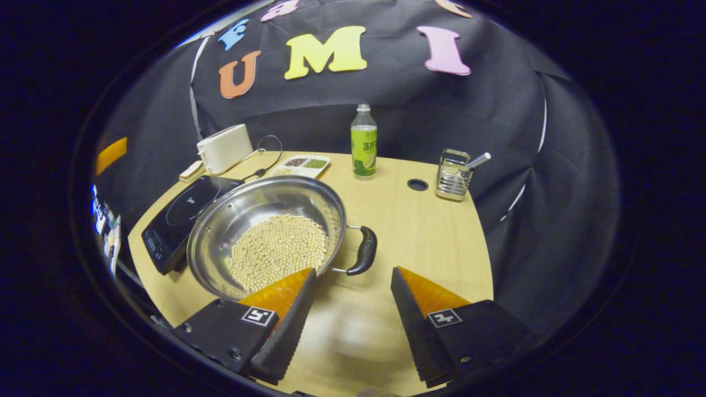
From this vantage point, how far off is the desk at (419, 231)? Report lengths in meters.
0.305
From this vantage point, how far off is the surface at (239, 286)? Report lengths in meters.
0.194
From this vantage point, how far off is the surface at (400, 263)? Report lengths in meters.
0.254
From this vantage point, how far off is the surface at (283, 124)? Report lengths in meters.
0.652
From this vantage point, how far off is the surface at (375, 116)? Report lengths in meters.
0.574
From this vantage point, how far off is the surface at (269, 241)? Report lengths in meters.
0.271
